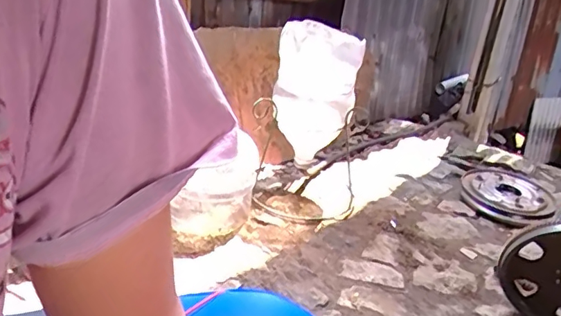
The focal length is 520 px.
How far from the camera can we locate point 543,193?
172.6 cm

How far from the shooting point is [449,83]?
2.36 metres

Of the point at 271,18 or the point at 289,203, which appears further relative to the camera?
the point at 271,18

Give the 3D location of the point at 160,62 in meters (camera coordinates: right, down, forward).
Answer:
(-0.060, -0.048, 0.260)

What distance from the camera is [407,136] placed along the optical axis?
215.2cm

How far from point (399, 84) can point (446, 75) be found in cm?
26.0

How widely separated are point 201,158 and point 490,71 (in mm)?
2113

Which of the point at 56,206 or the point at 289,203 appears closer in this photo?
the point at 56,206

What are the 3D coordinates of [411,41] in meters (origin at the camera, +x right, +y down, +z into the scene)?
(0.525, -0.466, 2.085)

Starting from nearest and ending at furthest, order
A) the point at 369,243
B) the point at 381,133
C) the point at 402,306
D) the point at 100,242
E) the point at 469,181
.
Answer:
the point at 100,242, the point at 402,306, the point at 369,243, the point at 469,181, the point at 381,133

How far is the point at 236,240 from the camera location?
1.40 metres

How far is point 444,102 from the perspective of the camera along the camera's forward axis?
7.990ft

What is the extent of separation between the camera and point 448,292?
4.367ft

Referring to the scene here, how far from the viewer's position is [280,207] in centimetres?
158.5

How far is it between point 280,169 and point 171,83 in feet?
5.13

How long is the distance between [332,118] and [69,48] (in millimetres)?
1278

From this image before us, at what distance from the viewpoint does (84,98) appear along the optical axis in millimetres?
225

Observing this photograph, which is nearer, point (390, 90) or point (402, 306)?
point (402, 306)

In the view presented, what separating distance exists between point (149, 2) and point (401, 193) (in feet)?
5.32

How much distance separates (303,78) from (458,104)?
117.6 cm

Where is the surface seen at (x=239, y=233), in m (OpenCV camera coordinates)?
(-0.111, 0.207, 1.426)

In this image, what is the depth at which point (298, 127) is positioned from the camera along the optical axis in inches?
60.96

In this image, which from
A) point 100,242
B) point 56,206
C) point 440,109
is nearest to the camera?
point 56,206
